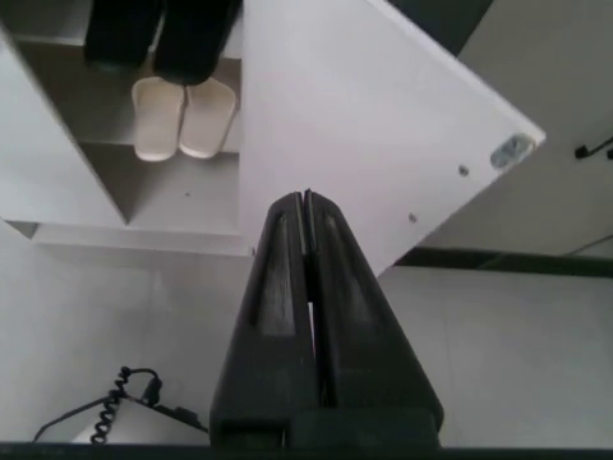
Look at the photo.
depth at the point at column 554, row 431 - 107.6 cm
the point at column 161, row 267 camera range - 101.5 cm
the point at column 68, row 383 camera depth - 92.3 cm
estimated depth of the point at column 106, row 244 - 101.6 cm
